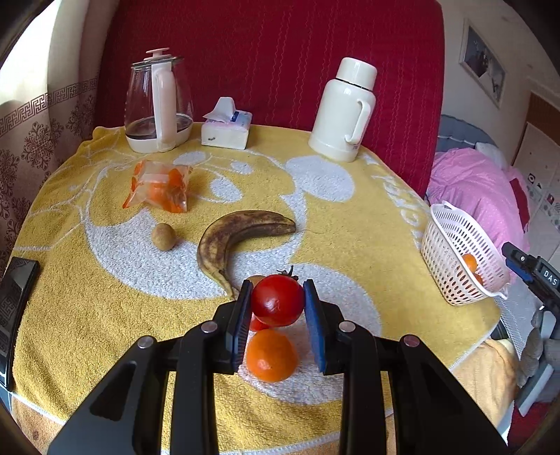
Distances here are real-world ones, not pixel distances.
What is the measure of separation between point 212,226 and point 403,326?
8.90 inches

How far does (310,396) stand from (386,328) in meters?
0.107

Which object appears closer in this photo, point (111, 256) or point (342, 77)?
point (111, 256)

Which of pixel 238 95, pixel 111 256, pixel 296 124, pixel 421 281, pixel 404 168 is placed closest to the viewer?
pixel 111 256

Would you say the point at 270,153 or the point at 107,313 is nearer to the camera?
the point at 107,313

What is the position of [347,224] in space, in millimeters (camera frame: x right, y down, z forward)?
(99, -9, 293)

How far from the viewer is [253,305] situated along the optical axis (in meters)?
0.109

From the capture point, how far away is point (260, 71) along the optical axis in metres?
0.659

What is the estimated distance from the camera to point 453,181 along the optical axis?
1003 mm

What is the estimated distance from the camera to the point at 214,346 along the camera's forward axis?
0.234 feet

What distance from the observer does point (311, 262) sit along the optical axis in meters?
0.232

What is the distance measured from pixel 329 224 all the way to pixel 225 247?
5.79 inches

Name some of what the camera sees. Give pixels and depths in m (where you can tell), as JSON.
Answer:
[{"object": "cream thermos", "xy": [345, 112], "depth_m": 0.388}, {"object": "brown-spotted banana", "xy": [238, 232], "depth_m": 0.216}, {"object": "small round brown fruit", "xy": [163, 237], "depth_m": 0.193}, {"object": "dark phone", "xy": [13, 308]}, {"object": "red tomato", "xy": [278, 300], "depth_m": 0.105}, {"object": "tissue pack", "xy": [226, 127], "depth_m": 0.369}]

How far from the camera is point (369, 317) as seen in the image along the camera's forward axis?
192 millimetres

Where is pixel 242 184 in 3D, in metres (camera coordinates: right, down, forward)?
(-0.052, -0.067, 0.307)

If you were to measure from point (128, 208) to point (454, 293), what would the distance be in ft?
1.415

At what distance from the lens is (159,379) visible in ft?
0.181

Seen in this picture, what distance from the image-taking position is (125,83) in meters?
0.550
